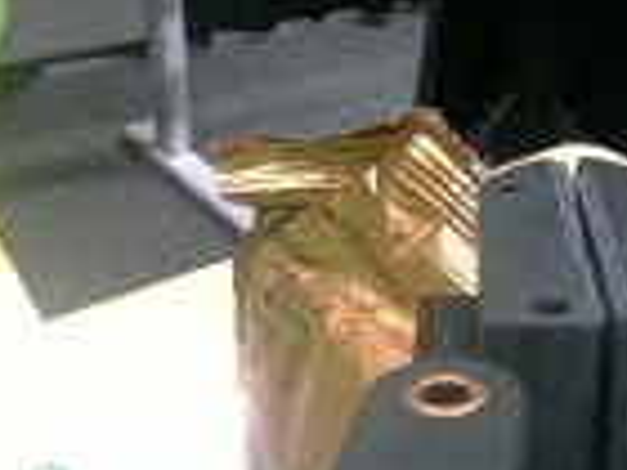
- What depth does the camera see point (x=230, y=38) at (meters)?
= 2.5
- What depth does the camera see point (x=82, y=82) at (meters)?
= 2.2
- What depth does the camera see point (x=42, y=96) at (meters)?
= 2.1
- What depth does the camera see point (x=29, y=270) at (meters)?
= 1.6
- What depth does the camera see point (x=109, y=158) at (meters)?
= 1.9
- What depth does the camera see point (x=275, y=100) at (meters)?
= 2.2
